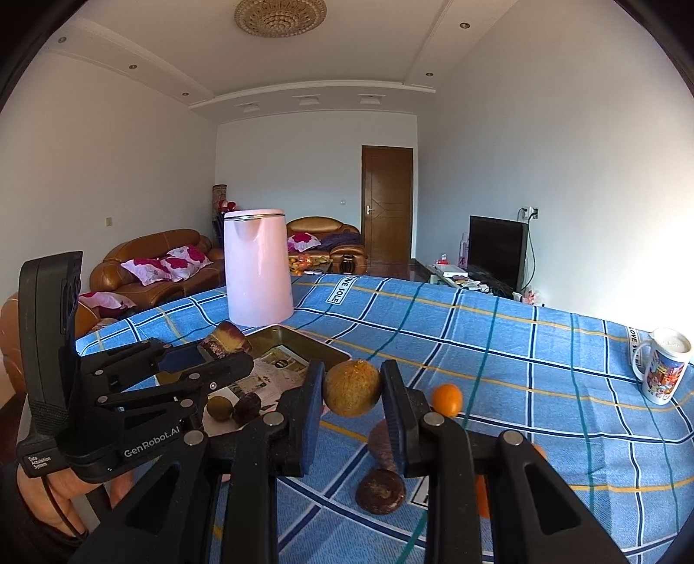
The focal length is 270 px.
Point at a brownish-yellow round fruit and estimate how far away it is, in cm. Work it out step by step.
Pixel: (351, 388)
Endpoints: (352, 359), (352, 418)
Size in pixels = 418 - 359 = 59 px
Physical size ≈ 2.5 cm
Depth = focal length · physical size / size in pixels = 270 · 2.5 / 59 = 11.4 cm
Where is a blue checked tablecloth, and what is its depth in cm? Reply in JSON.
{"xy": [520, 390], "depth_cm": 28.3}
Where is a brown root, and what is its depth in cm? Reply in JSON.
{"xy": [381, 481], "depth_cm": 16.5}
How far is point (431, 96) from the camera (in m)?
2.933
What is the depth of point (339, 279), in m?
0.591
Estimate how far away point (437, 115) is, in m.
2.858
